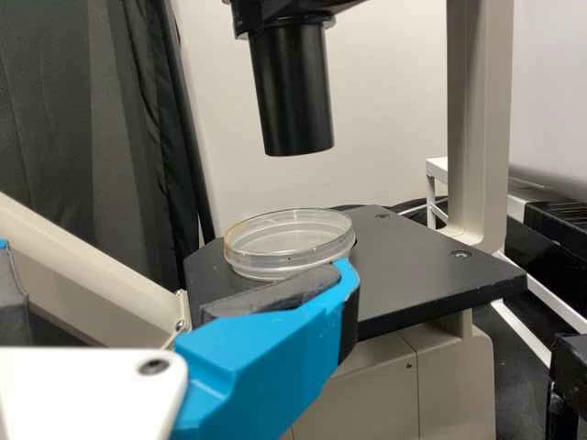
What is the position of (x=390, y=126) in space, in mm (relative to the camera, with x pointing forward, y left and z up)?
(972, -234, 214)

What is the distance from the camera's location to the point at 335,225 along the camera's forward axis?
27.4 centimetres

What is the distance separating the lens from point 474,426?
0.287m

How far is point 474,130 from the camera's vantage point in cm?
28.0

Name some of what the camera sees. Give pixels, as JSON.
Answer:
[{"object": "white plate", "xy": [83, 395]}, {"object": "dark screw", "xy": [152, 367]}]

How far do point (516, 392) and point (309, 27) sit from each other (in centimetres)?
35.8

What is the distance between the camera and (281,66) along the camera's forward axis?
21.9cm

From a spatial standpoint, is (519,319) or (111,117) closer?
(519,319)

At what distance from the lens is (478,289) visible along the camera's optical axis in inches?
8.46

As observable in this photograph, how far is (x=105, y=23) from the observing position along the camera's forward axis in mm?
738

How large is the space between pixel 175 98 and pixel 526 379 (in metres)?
0.827

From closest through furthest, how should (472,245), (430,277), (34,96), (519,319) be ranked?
(430,277) < (472,245) < (519,319) < (34,96)

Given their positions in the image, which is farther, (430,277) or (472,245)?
(472,245)

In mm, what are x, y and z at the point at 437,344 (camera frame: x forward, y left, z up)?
(263, -93, -81)

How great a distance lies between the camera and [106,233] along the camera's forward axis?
2.529ft

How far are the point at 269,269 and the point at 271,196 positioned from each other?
0.783 meters

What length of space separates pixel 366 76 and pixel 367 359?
0.809 m

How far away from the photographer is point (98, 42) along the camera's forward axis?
0.739 m
